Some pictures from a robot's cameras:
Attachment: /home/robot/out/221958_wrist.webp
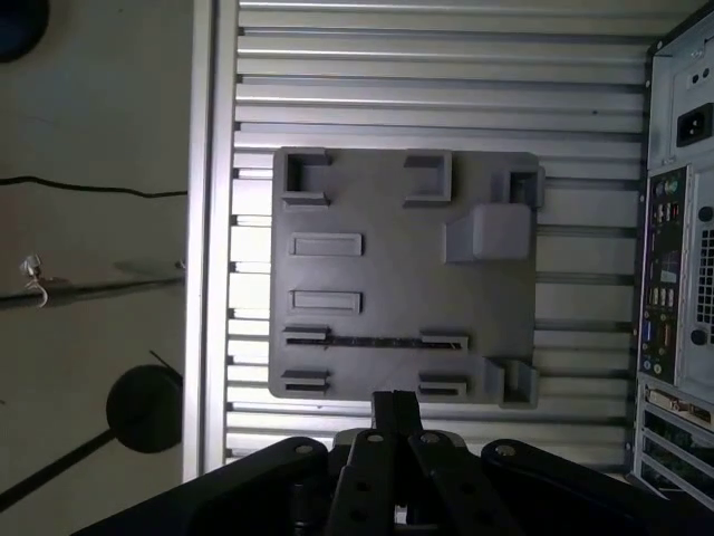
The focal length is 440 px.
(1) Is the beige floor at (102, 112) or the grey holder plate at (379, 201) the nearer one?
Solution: grey holder plate
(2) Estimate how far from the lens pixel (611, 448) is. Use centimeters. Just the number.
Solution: 36.7
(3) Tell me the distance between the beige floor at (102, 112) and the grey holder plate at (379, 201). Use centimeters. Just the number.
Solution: 112.9
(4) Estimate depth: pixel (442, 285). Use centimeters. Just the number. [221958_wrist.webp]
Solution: 36.0
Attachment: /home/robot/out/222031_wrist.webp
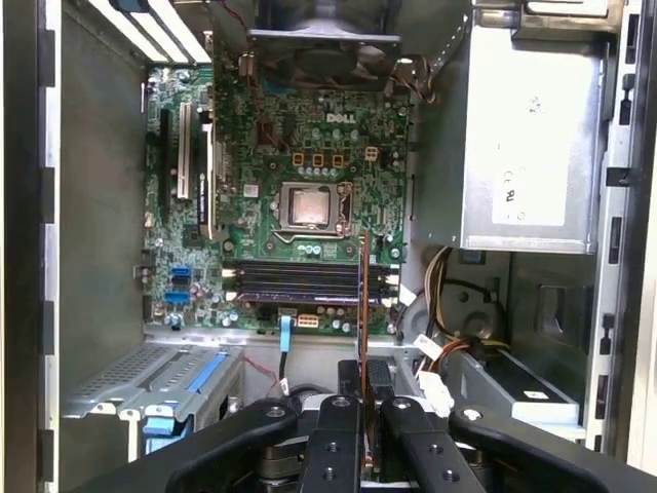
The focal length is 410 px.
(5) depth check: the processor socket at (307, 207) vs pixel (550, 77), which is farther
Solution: processor socket at (307, 207)
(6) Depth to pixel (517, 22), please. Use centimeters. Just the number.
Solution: 22.6
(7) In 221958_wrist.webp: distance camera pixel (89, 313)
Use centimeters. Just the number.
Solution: 118.7
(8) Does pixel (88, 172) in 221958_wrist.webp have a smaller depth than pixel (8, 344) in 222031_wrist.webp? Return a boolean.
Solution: False
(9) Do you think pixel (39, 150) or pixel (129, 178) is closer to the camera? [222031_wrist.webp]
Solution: pixel (39, 150)
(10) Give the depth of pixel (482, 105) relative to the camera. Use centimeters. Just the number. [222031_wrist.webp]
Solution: 23.5
